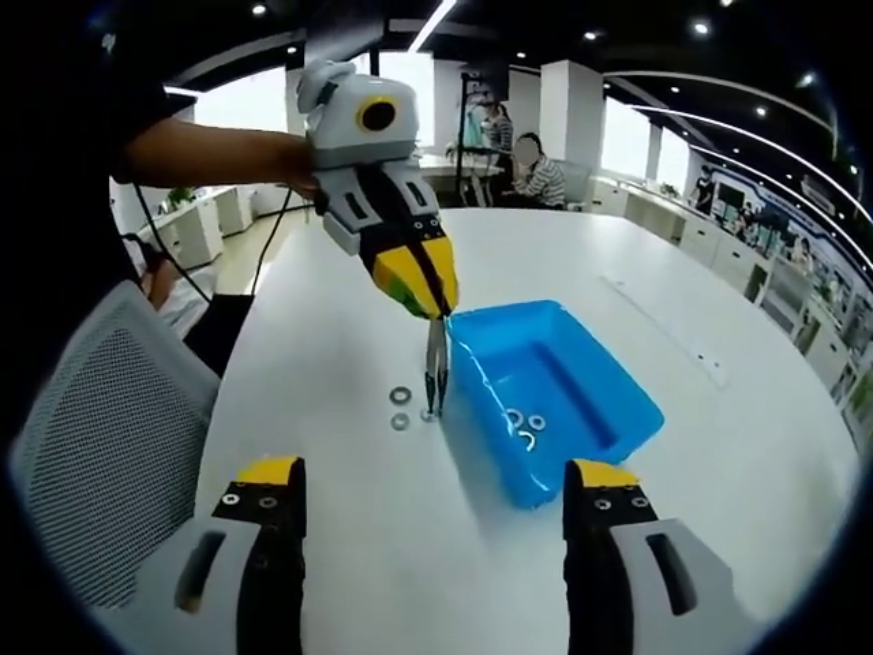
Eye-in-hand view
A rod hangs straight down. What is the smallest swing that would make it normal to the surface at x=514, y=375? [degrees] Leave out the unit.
1
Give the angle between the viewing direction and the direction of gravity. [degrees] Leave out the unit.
53
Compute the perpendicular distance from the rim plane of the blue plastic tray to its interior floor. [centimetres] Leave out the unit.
5
